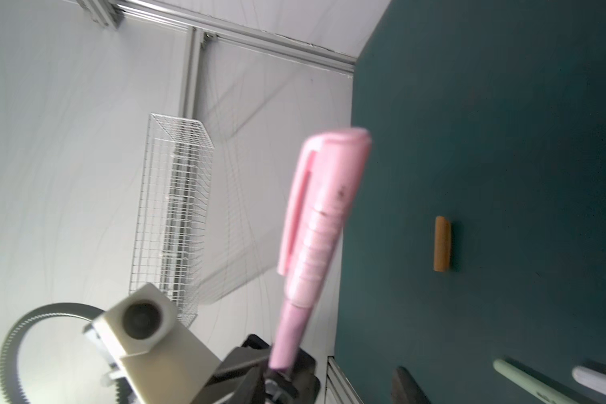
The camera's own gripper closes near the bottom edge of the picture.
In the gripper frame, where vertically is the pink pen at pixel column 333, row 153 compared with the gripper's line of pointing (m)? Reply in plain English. Go 0.073m up.
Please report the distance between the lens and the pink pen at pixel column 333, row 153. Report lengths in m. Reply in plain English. Roughly 0.066m from the viewpoint.
